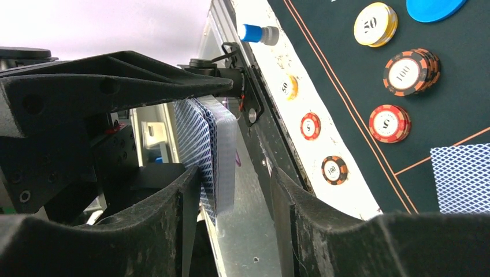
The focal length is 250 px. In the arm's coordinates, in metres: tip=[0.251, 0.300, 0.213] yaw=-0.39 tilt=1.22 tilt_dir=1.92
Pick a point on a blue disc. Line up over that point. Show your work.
Blue disc: at (427, 11)
Going straight down, the gripper lands at: (237, 171)
Gap right in the image ~ 0.004 m
Gap up in the image ~ 0.125 m
Image right, in the arm's axes = (cos(yaw), sin(yaw)) = (cos(-0.39), sin(-0.39)) = (0.925, -0.380)
Image up, in the arm's axes = (-sin(yaw), cos(yaw)) = (0.380, 0.925)
Move = gap right * image right + gap up * image up = 0.004 * (0.925, -0.380) + 0.125 * (0.380, 0.925) = (0.051, 0.114) m
Target = tip + move = (0.251, 0.300) + (0.051, 0.114) = (0.302, 0.414) m
Length of the move = sqrt(0.051**2 + 0.114**2) = 0.125 m
Lined up before moving (within 0.02 m)? 0.125 >= 0.02, so no
